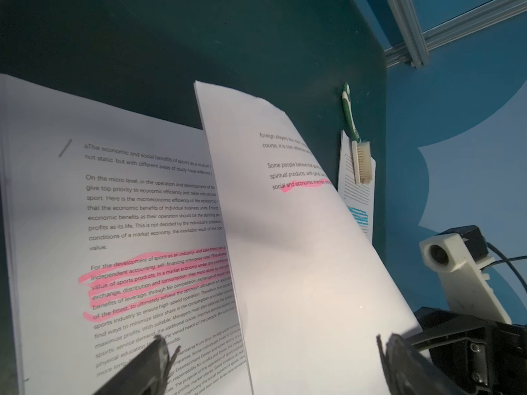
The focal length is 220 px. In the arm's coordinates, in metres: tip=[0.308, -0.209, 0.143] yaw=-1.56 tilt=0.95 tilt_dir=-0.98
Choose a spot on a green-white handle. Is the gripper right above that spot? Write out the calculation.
Green-white handle: at (359, 160)
Going straight down, the gripper lands at: (155, 281)
Error right in the image ~ 0.385 m
Error up in the image ~ 0.153 m
Image right, in the arm's axes = (cos(yaw), sin(yaw)) = (cos(-1.56), sin(-1.56)) = (0.011, -1.000)
Image up, in the arm's axes = (-sin(yaw), cos(yaw)) = (1.000, 0.011)
Move = error right * image right + error up * image up = 0.385 * (0.011, -1.000) + 0.153 * (1.000, 0.011) = (0.157, -0.383) m
Target = tip + move = (0.308, -0.209) + (0.157, -0.383) = (0.465, -0.592) m
Length of the move = sqrt(0.157**2 + (-0.383)**2) = 0.414 m
Lined up (within 0.02 m)? 0.414 >= 0.02, so no
